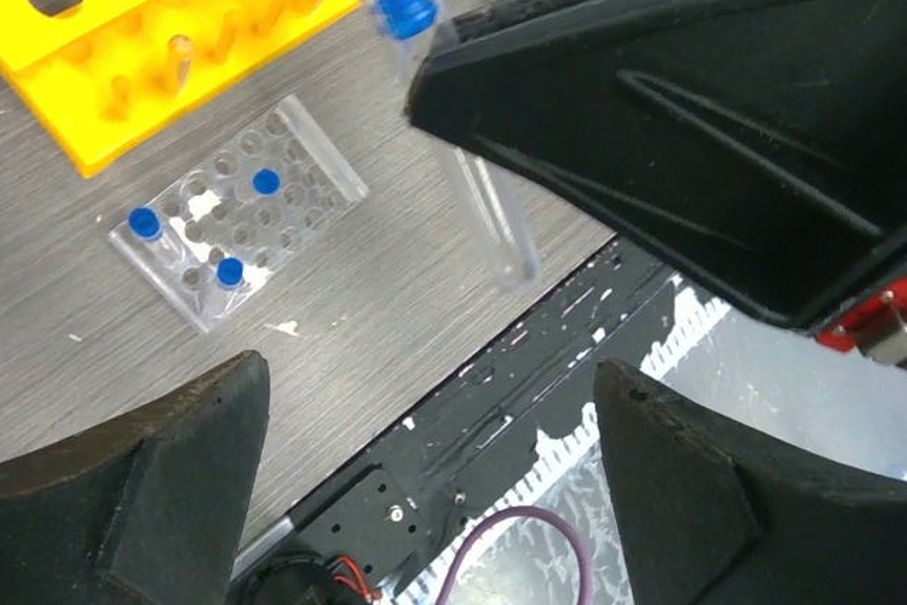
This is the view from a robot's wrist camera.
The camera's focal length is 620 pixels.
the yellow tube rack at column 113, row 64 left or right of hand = Left.
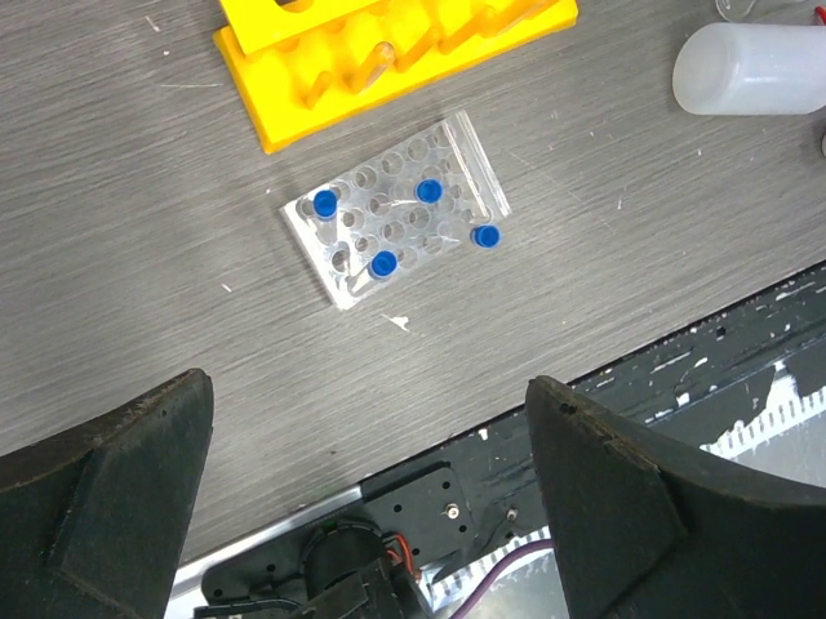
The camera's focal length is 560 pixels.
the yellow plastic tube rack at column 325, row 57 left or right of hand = Left.
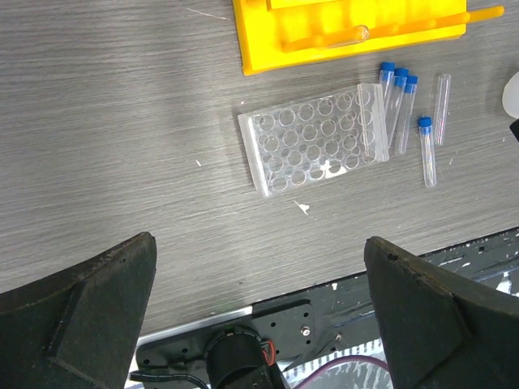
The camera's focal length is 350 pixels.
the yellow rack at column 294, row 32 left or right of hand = Right.
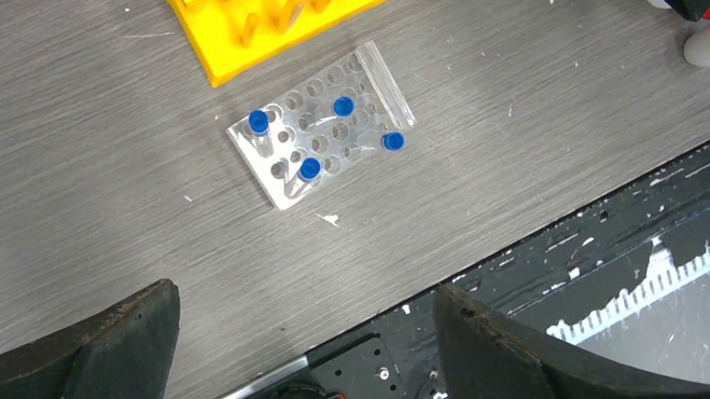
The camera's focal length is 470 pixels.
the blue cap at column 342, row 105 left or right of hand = Right.
